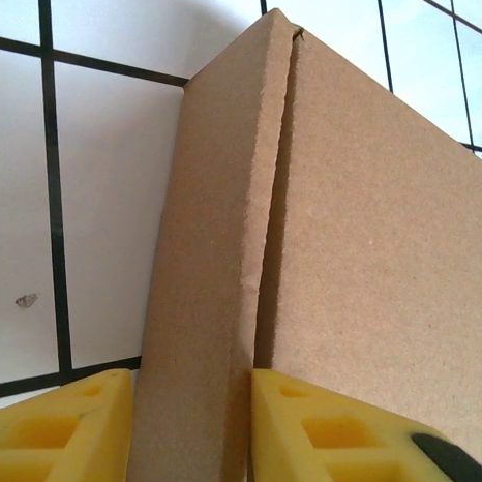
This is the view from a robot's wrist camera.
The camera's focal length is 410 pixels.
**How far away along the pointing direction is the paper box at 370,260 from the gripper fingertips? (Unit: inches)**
1.4

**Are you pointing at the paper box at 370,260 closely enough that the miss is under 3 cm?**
no

